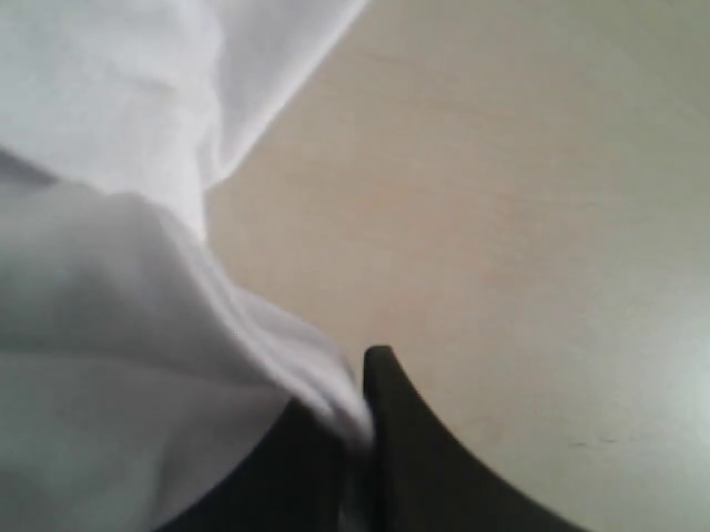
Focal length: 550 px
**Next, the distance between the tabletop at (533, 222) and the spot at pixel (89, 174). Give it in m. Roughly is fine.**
0.14

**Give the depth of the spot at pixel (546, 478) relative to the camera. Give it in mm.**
211

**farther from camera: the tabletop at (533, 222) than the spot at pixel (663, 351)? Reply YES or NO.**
NO

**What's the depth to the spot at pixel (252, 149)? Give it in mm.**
154

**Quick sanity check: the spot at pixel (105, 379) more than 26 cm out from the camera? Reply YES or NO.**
NO

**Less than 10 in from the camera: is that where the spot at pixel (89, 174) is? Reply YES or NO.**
YES

